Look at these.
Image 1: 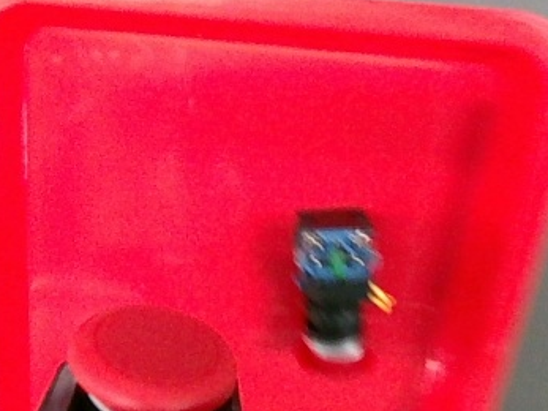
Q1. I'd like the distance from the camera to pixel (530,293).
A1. 330 millimeters

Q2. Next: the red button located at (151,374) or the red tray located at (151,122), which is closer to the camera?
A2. The red button

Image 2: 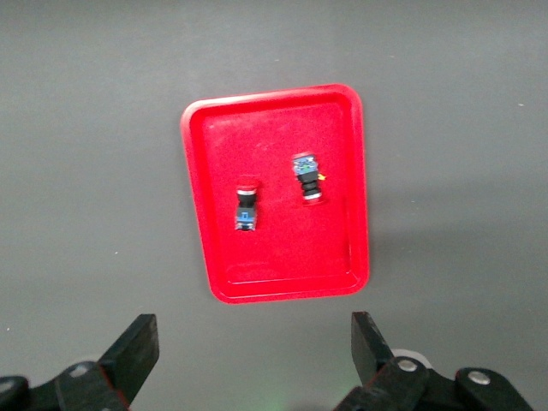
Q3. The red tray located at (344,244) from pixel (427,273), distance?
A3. 157 millimeters

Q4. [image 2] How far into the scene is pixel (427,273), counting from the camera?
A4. 569 millimeters

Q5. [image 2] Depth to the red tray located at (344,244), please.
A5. 558 millimeters

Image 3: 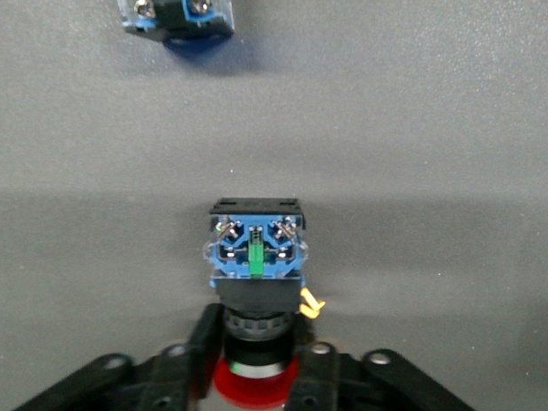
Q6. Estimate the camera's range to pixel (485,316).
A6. 157 millimeters

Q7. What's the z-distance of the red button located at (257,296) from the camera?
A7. 124 millimeters

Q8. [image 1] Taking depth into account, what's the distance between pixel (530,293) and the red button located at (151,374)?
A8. 251 millimeters

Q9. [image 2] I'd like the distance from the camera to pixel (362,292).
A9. 582 millimeters

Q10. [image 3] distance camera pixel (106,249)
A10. 152 millimeters

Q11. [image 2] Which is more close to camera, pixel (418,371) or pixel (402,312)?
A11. Pixel (418,371)

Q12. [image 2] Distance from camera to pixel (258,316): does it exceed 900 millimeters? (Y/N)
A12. N

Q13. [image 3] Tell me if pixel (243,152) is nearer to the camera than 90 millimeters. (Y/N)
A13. N

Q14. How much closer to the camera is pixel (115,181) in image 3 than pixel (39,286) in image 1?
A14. 166 millimeters

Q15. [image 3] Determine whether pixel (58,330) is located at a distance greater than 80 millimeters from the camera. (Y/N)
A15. Y

